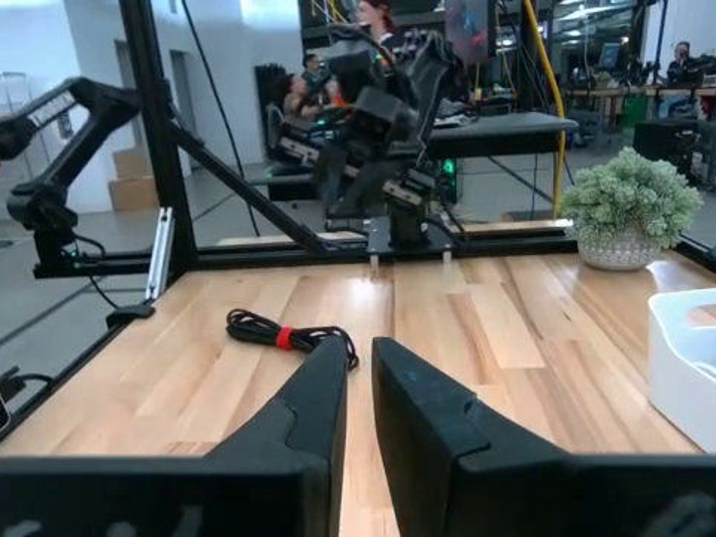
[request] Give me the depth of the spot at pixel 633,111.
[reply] Somewhere near 412.6 centimeters.
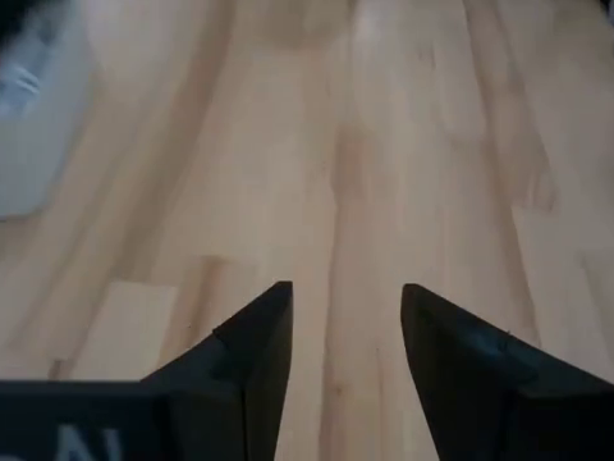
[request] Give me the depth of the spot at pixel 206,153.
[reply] Somewhere near 32.8 centimeters.
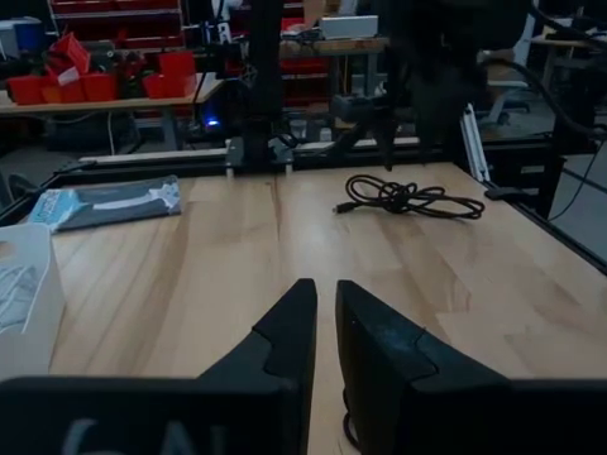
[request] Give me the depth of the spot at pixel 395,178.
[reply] Somewhere near 71.9 centimeters.
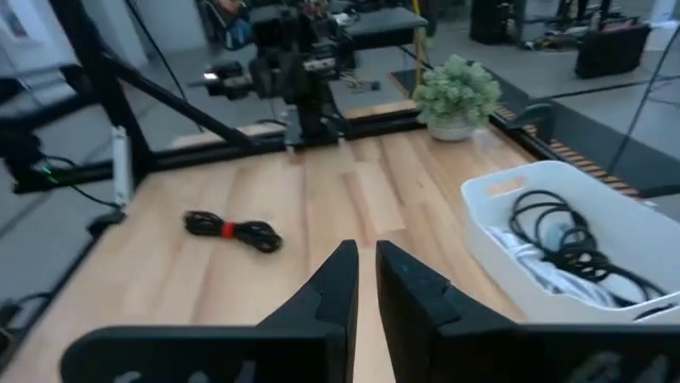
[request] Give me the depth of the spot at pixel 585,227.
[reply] Somewhere near 38.2 centimeters.
